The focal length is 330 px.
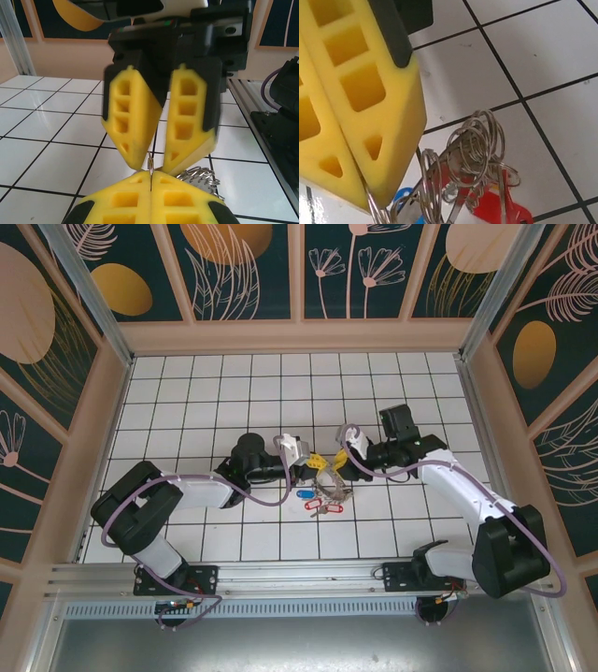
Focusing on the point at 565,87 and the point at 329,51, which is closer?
the point at 329,51

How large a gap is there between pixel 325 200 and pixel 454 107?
0.137 meters

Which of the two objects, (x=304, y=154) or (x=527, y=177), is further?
(x=527, y=177)

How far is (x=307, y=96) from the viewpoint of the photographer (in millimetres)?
80

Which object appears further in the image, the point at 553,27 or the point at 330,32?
the point at 553,27

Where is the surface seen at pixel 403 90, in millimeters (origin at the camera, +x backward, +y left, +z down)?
(-83, 11, -5)

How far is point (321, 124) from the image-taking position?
0.079 metres

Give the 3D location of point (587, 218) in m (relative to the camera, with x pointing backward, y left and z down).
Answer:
(-0.238, -0.097, 0.075)

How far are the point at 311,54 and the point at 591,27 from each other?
0.313 m

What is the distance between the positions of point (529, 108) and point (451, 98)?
67mm

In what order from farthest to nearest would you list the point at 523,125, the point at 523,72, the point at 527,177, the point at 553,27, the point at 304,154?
1. the point at 553,27
2. the point at 523,72
3. the point at 523,125
4. the point at 527,177
5. the point at 304,154

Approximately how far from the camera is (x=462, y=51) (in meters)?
0.337

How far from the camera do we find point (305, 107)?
3.23 inches

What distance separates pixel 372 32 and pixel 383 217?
0.159 feet

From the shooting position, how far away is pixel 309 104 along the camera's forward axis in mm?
81

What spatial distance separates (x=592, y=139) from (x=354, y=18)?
237 millimetres

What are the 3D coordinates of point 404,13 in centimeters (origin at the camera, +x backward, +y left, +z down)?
(-14.2, 1.9, -4.1)

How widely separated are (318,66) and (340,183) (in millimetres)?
30

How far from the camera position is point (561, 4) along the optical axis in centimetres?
36.1

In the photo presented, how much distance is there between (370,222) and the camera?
245 millimetres

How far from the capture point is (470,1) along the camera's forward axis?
37.8cm

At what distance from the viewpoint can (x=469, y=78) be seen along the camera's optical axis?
318 millimetres

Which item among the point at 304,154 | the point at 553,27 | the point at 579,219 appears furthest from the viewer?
the point at 553,27
